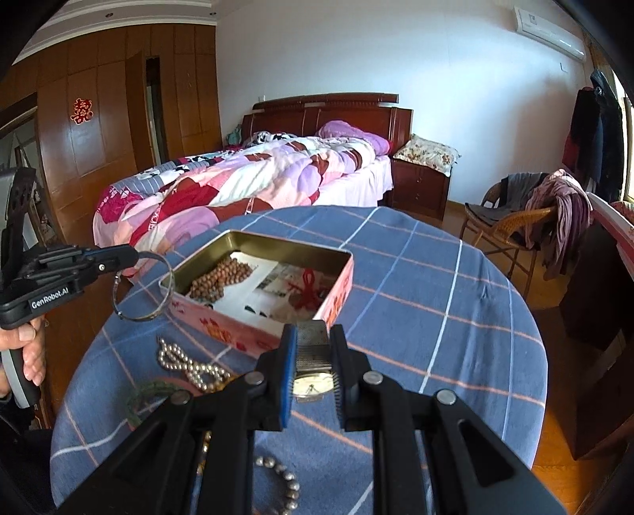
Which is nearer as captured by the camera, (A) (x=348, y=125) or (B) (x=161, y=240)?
(B) (x=161, y=240)

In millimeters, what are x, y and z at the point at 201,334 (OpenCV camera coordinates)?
(-121, 72, 247)

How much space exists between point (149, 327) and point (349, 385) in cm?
27.4

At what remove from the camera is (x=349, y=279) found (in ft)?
0.931

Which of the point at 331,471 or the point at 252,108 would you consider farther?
the point at 252,108

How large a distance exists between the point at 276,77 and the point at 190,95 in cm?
122.5

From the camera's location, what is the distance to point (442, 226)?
1787 millimetres

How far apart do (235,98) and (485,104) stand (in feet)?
10.037

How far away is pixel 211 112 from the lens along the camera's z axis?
9.155 feet

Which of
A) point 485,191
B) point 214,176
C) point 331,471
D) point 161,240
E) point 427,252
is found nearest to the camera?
point 331,471

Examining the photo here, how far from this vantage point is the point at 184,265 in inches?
11.40

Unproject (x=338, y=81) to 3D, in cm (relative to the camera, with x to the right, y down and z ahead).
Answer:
(30.7, -196.7, 195.8)

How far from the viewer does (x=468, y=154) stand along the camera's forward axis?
1707 millimetres

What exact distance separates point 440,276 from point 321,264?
169 millimetres

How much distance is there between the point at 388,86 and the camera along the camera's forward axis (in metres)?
1.747

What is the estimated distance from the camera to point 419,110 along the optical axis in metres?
1.734

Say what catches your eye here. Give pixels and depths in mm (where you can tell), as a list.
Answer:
- green bangle [151, 396]
- pearl strand [190, 367]
- blue checked tablecloth [436, 301]: 271 mm
- wristwatch [313, 382]: 105 mm
- tin [341, 285]: 253 mm

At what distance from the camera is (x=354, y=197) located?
1381mm
